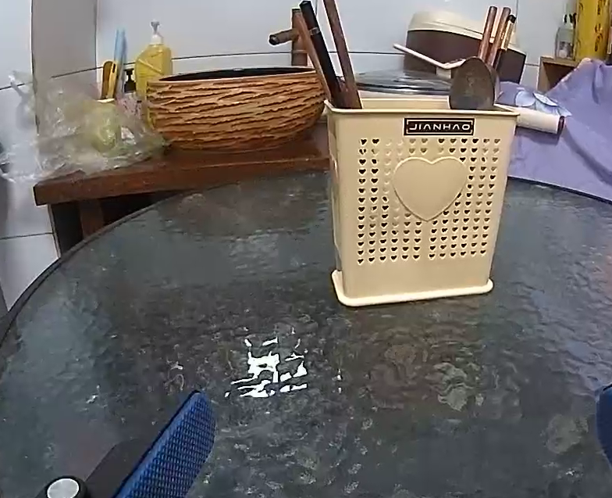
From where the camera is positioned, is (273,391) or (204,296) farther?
(204,296)

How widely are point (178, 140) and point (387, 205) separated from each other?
636mm

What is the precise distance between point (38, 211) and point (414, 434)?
880 millimetres

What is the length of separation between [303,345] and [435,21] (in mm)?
946

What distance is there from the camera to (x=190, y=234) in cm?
54.3

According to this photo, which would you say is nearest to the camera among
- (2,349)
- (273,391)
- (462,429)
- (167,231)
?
(462,429)

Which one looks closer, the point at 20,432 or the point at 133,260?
the point at 20,432

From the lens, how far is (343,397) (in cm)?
28.4

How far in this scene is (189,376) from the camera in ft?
1.019

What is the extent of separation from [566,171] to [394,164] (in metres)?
0.615

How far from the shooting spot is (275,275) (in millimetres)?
440

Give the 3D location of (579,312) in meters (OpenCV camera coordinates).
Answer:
(0.225, 0.054, 0.349)

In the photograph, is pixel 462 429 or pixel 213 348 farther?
pixel 213 348

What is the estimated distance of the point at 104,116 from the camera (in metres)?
0.856

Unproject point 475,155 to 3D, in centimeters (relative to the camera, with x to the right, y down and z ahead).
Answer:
(12.3, -7.0, 33.4)

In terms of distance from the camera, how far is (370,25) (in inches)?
46.54

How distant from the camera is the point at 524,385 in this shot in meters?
0.276

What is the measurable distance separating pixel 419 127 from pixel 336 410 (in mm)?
198

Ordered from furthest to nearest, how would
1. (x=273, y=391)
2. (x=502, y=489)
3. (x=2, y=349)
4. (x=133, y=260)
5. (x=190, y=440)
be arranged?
(x=133, y=260) > (x=2, y=349) > (x=273, y=391) > (x=502, y=489) > (x=190, y=440)

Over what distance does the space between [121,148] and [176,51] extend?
17.11 inches

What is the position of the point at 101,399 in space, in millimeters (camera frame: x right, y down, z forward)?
(-139, 96, 286)

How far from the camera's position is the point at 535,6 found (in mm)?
1189

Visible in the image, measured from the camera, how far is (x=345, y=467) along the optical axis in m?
0.233
